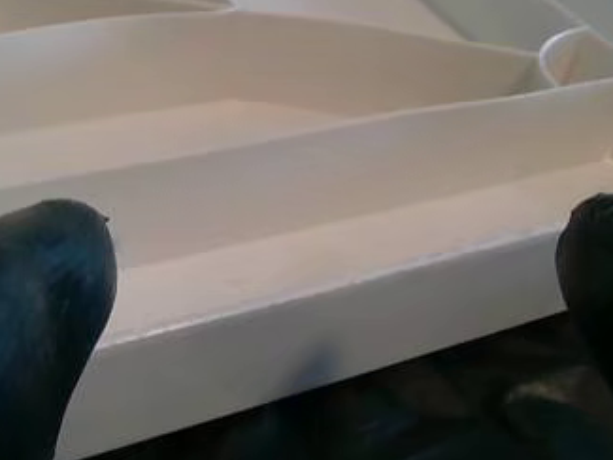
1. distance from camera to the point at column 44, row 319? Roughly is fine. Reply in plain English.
About 8 centimeters.
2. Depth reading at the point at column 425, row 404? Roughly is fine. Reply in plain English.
17 centimeters, roughly.
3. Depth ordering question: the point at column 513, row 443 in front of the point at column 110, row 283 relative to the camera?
No.
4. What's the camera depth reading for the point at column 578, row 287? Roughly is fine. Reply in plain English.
10 centimeters, roughly.
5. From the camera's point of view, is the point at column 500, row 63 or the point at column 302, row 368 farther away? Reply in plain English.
Looks like the point at column 500, row 63.
